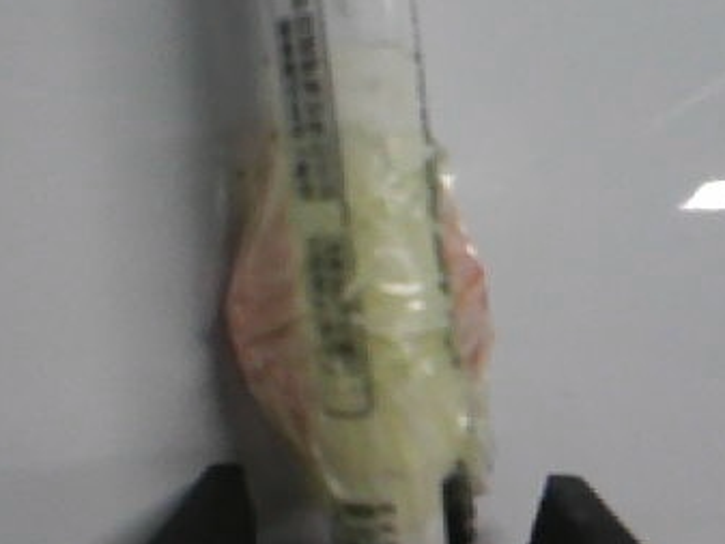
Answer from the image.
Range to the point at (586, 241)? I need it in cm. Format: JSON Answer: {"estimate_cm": 13.6}
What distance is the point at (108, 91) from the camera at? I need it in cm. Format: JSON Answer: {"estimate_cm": 11.6}
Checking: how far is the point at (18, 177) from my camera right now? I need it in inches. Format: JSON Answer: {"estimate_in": 4.5}
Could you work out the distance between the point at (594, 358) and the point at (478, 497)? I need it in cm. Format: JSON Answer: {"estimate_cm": 2.4}
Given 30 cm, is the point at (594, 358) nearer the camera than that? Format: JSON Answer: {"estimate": true}
